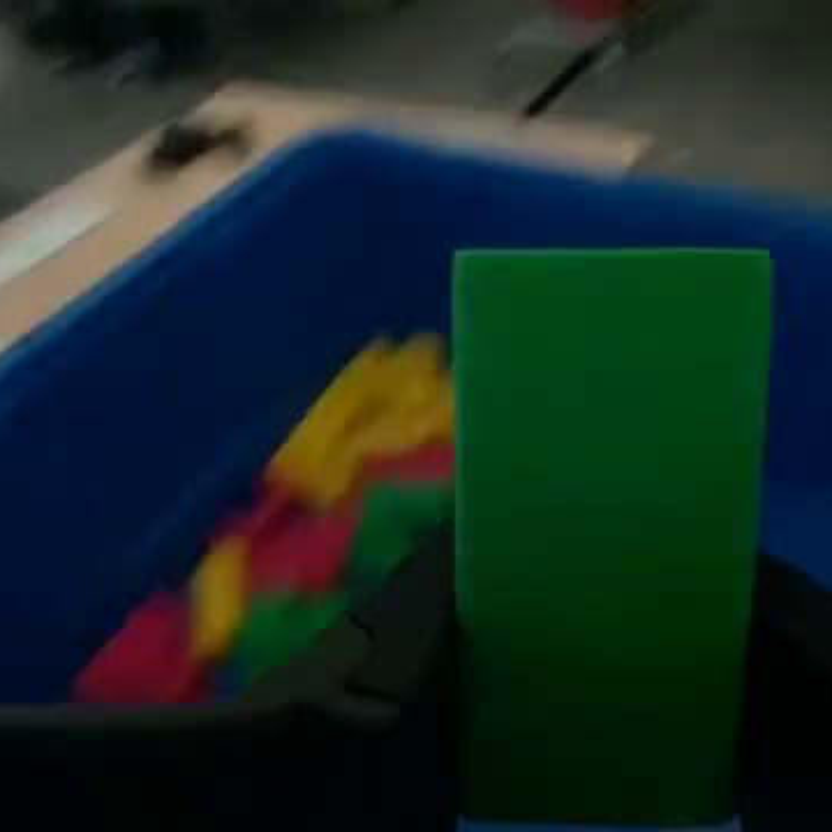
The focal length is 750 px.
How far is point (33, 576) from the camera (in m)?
0.386
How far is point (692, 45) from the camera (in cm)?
280.2
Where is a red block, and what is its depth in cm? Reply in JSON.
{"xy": [144, 671], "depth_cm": 42.9}
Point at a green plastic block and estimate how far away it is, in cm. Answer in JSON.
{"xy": [611, 338], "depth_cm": 7.8}
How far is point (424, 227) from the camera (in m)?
0.511
